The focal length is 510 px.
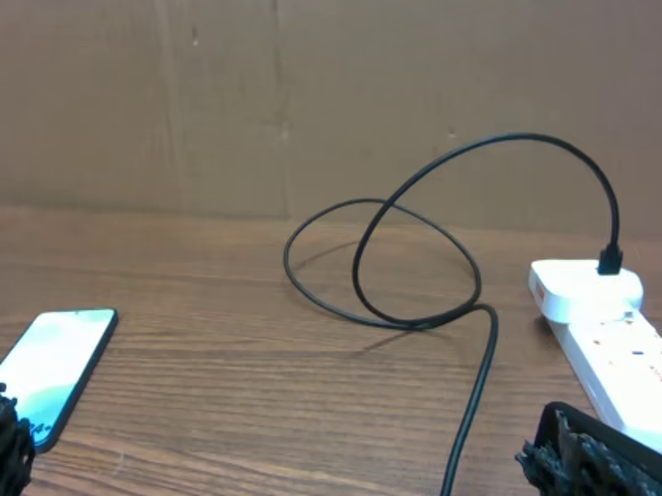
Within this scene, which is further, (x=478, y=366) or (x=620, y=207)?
(x=620, y=207)

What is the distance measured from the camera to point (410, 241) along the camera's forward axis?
0.58 metres

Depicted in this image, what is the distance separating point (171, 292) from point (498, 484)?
1.082ft

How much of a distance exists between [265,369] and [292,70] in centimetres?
34.5

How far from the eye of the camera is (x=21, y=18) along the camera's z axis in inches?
23.91

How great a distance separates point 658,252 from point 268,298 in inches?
15.81

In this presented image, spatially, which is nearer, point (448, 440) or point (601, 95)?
point (448, 440)

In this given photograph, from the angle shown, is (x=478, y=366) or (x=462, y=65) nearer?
(x=478, y=366)

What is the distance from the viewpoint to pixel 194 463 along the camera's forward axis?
31.1 centimetres

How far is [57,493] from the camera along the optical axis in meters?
0.29

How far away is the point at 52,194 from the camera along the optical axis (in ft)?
2.36

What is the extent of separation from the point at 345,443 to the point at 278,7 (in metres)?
0.45

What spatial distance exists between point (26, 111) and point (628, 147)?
73.8 cm

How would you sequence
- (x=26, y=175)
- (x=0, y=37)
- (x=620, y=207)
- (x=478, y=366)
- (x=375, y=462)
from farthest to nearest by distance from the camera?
(x=26, y=175) → (x=0, y=37) → (x=620, y=207) → (x=478, y=366) → (x=375, y=462)

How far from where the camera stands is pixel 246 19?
555mm

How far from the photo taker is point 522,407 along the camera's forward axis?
353 millimetres

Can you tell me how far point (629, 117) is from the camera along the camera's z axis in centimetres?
53.4

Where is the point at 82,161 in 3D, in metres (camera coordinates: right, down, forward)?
(-0.345, -0.120, 0.682)

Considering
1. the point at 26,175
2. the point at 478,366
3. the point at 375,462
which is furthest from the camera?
the point at 26,175

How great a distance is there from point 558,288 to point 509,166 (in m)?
0.22

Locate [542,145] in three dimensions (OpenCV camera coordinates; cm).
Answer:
(22.4, -10.9, 56.0)

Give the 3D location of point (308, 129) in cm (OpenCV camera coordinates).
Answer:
(-2.8, -13.9, 59.9)

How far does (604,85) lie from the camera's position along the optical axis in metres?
0.52
